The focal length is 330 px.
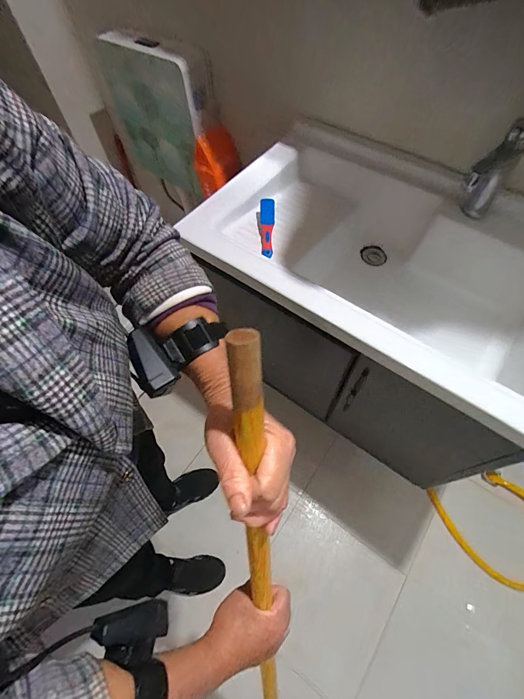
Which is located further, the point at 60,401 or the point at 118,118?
the point at 118,118

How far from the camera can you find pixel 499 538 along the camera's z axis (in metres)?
1.032

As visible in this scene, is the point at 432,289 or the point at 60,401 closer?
the point at 60,401

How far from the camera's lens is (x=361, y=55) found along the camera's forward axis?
73.6 cm

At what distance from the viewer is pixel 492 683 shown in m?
0.874

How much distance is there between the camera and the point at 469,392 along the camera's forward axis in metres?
0.514

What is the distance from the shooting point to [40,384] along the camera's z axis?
19.0cm

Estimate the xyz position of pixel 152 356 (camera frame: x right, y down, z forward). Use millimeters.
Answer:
(-108, 7, 327)

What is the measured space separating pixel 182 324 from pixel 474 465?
627 mm

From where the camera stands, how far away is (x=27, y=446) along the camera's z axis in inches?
7.68

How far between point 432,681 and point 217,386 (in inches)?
46.10

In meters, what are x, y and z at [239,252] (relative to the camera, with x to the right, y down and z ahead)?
(-0.046, -0.200, 0.683)

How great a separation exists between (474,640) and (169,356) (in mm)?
1235

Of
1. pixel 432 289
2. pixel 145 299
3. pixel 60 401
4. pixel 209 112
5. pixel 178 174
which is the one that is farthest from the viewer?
pixel 178 174

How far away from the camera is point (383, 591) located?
959 mm

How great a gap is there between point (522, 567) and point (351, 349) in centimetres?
96.3

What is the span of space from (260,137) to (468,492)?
1350 mm

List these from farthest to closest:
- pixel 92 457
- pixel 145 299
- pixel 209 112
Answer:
1. pixel 209 112
2. pixel 145 299
3. pixel 92 457

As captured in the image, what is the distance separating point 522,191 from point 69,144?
855 millimetres

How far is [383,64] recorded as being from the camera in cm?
71.1

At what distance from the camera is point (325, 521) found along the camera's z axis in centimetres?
108.8

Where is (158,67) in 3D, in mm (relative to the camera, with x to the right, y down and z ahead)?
(-292, -790, 931)

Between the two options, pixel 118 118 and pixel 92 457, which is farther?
pixel 118 118
